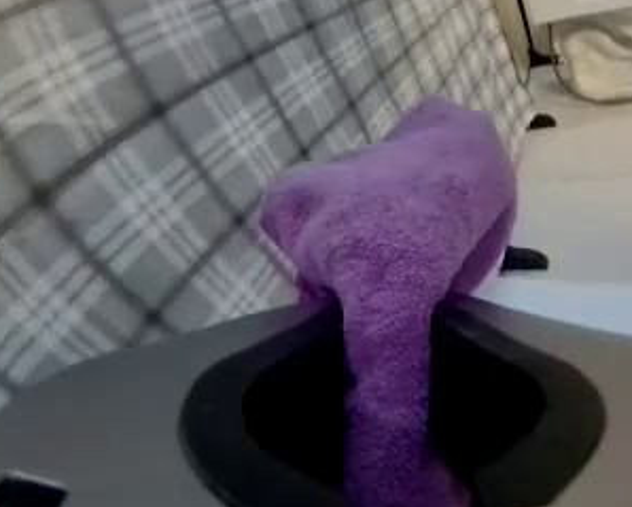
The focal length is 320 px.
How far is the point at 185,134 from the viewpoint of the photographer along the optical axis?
0.18 metres

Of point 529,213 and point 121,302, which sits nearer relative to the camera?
point 121,302

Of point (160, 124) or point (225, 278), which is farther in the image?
point (225, 278)

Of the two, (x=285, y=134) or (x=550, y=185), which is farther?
(x=550, y=185)

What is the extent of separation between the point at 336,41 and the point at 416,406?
28.2 cm

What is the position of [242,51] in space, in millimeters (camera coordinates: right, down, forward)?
(-56, -133, 191)

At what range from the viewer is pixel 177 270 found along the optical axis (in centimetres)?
18.8

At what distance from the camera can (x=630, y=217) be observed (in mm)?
491

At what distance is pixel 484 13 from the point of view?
1.798 ft

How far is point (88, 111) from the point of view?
5.51 inches

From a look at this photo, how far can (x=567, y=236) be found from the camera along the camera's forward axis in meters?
0.57

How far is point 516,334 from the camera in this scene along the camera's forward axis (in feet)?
0.23

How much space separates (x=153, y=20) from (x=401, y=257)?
7.39 inches

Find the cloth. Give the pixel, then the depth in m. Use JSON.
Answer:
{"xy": [399, 304], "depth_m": 0.090}

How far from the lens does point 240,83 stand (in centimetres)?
19.5

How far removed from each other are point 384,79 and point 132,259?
288 millimetres

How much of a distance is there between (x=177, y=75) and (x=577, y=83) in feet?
3.94

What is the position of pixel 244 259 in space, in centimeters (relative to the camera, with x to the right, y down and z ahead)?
(-4.6, 0.5, 21.8)
